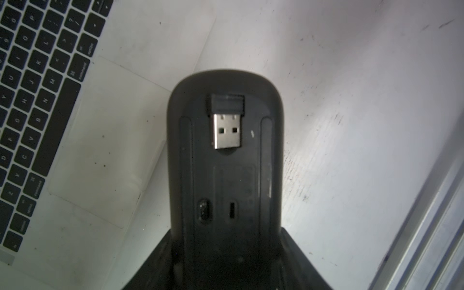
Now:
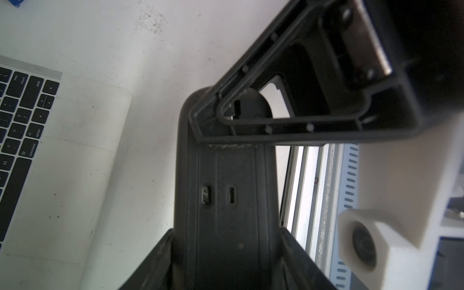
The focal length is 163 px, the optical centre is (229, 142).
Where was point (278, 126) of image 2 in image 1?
moved
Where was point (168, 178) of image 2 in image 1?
hidden
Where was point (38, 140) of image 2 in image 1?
[90, 59]
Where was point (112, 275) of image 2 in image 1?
hidden
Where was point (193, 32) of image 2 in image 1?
out of view
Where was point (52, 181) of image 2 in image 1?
[101, 119]
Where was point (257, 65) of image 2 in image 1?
moved
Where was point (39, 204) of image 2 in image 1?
[86, 145]
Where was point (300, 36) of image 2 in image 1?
out of view
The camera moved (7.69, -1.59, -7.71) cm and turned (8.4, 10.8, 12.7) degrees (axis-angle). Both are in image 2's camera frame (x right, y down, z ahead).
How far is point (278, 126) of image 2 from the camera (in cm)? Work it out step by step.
In image 1: it moved, so can't triangulate
Estimated depth ≈ 6.6 cm
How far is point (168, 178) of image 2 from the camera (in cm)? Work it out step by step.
In image 1: hidden, so can't triangulate
Estimated depth ≈ 24.0 cm
